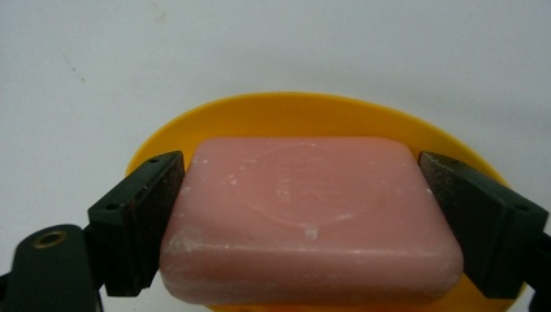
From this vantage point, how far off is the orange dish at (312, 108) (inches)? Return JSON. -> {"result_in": 3.7}
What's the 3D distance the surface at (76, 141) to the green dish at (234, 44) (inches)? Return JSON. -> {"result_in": null}
